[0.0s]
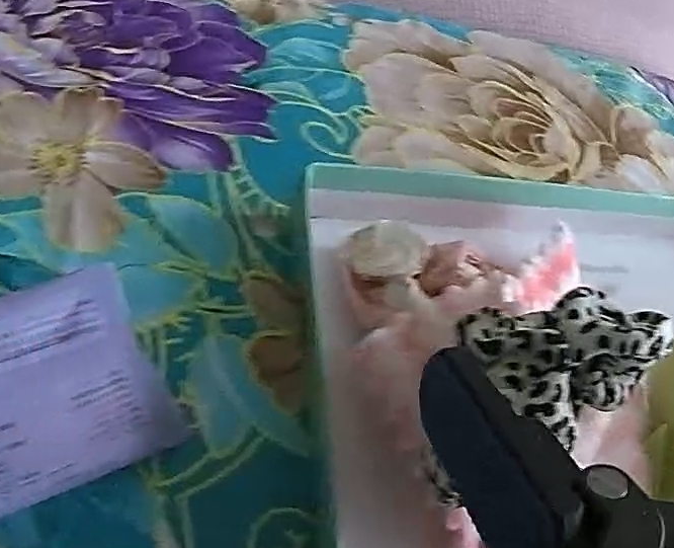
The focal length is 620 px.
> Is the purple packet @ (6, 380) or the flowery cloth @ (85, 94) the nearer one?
the purple packet
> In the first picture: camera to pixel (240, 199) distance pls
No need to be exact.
248 mm
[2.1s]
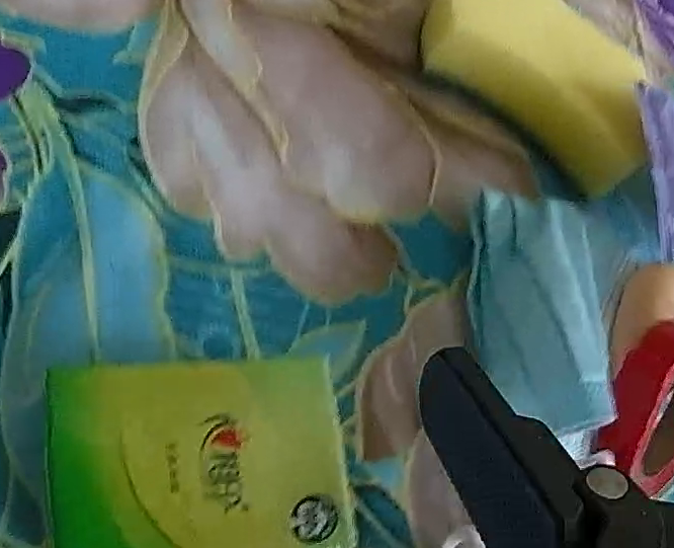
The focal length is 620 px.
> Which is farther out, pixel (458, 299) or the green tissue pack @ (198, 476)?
pixel (458, 299)
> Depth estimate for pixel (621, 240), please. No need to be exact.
230 mm
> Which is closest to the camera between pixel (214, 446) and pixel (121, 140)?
pixel (214, 446)
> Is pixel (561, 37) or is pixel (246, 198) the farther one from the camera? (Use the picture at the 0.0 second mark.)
pixel (561, 37)
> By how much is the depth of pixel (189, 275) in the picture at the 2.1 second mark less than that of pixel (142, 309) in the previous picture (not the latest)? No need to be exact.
47 mm
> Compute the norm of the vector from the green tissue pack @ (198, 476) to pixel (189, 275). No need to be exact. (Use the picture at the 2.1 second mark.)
60 mm
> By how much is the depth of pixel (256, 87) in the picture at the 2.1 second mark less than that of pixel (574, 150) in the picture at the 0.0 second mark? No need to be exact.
150 mm
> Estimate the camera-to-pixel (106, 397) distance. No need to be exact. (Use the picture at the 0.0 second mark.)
168 mm
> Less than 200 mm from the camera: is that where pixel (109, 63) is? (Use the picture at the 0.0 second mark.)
nope
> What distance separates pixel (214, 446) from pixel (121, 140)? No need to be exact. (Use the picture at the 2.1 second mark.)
93 mm
